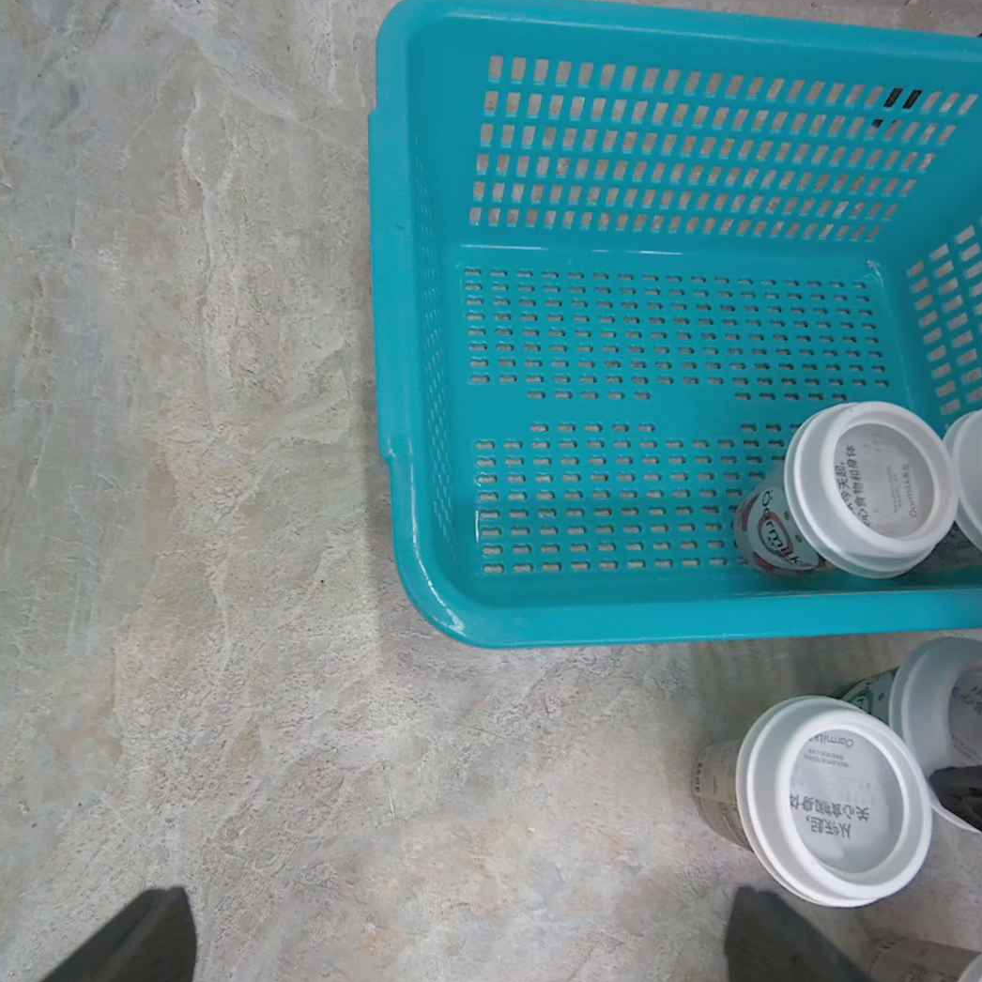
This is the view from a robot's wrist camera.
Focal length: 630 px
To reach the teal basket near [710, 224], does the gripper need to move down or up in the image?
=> Up
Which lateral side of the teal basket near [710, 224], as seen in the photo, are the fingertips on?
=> Left
